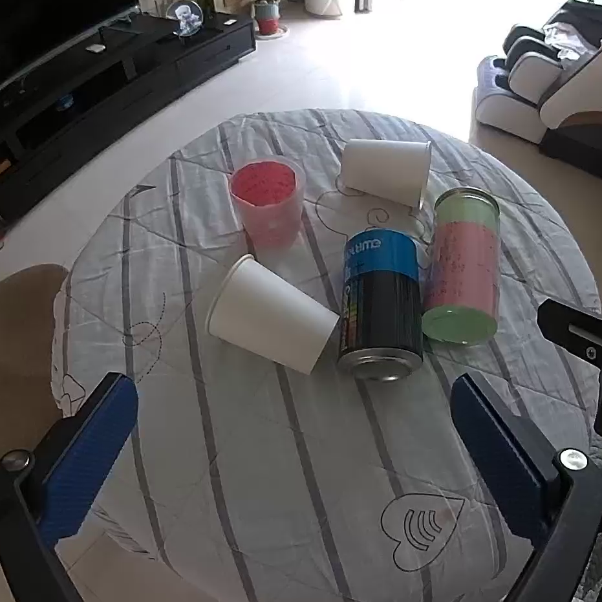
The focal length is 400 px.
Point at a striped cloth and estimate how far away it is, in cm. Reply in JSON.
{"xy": [236, 452], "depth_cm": 27.9}
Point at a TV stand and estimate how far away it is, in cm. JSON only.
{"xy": [94, 97], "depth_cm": 140.9}
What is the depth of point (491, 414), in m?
0.085
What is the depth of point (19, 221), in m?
1.351
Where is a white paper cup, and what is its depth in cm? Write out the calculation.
Position in the image: (271, 320)
Opposite edges: (219, 289), (324, 346)
Apparent size = √((324 - 219)² + (346 - 289)²) = 119 px
Physical size ≈ 8.6 cm
Distance from the camera = focal length × physical size / apparent size = 400 × 8.6 / 119 = 28.9 cm
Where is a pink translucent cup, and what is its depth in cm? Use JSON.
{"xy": [268, 210], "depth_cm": 33.6}
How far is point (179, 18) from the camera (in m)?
1.570
